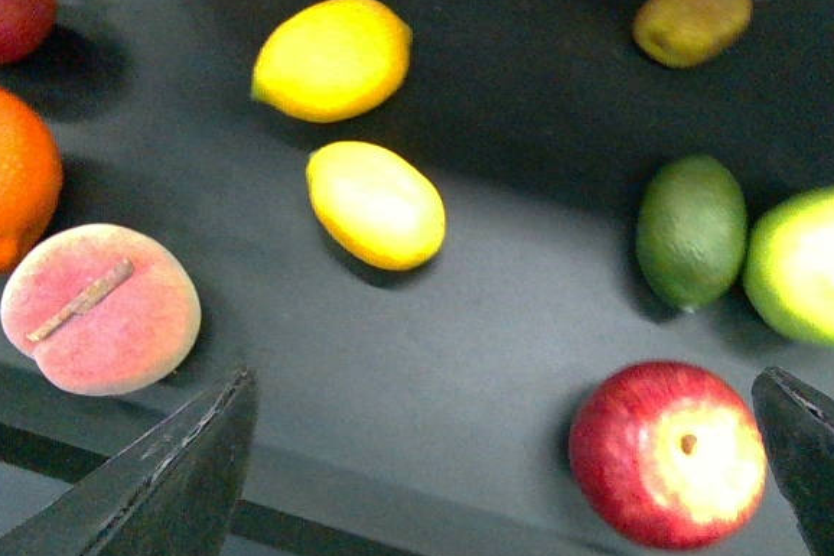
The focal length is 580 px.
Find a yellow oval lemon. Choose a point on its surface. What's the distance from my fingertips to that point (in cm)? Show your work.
Where the fingertips would meet: pixel (499, 387), depth ≈ 10.0 cm
Yellow oval lemon: pixel (334, 55), depth ≈ 30.6 cm
Ahead = object depth − fingertip depth = 30.6 − 10.0 = 20.6 cm
Right of the fingertips ≈ -7.2 cm
Down from the fingertips ≈ -13.1 cm
Distance = √(ahead² + right² + down²) = √(20.6² + (-7.2)² + (-13.1)²) = 25.5 cm
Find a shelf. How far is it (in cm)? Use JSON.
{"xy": [525, 293], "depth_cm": 32.5}
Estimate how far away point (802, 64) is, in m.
0.38
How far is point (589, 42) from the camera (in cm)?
38.3
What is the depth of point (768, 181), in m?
0.35
